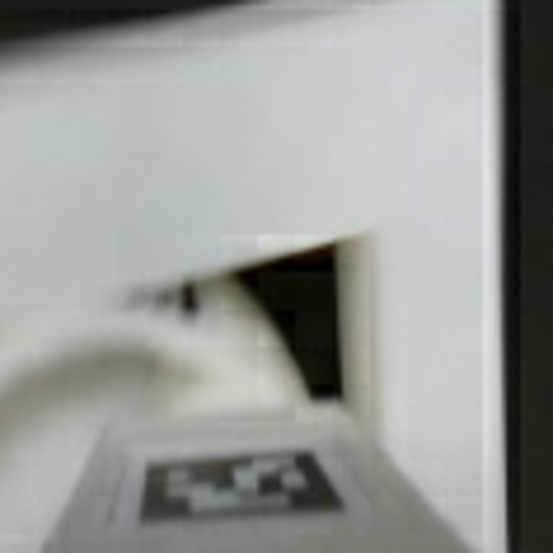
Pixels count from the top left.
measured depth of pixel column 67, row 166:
111 millimeters
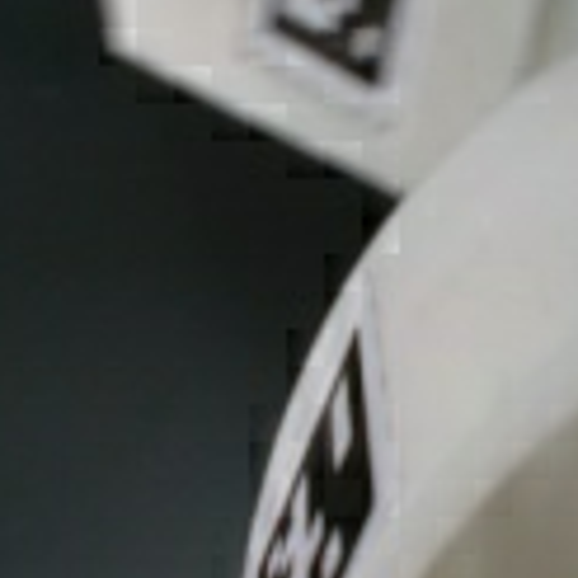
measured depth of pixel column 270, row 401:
166 millimeters
